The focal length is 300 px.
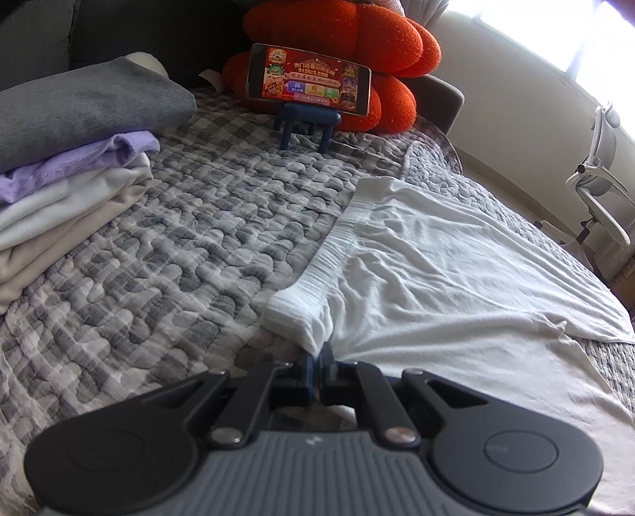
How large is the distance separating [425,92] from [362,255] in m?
0.565

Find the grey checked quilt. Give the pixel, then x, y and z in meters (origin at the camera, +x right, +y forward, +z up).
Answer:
(178, 237), at (-0.103, 0.211, 0.032)

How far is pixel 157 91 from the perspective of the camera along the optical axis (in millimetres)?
182

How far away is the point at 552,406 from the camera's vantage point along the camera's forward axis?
6.45 inches

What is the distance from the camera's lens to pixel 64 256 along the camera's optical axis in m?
0.174

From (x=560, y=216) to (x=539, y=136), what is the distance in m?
0.625

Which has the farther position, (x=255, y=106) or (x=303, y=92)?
(x=255, y=106)

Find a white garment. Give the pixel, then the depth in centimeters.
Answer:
[436, 286], 20.8 centimeters

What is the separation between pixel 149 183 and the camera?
0.229 meters

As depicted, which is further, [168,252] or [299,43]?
[299,43]

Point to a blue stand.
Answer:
[309, 116]

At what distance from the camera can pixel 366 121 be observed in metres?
0.388

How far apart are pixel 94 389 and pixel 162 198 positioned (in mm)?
180

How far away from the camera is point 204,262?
203 millimetres

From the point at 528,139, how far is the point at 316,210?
6.892ft

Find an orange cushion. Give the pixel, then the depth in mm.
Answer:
(357, 35), 318 mm

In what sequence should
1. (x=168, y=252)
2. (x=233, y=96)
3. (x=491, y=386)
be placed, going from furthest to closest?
(x=233, y=96) > (x=168, y=252) > (x=491, y=386)

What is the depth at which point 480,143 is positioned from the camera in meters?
1.675

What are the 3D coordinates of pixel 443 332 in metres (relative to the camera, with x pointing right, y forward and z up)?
(0.088, 0.184, -0.035)

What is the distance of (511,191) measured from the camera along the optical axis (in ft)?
5.674

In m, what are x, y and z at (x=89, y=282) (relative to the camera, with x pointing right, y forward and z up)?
(-0.155, 0.165, -0.002)
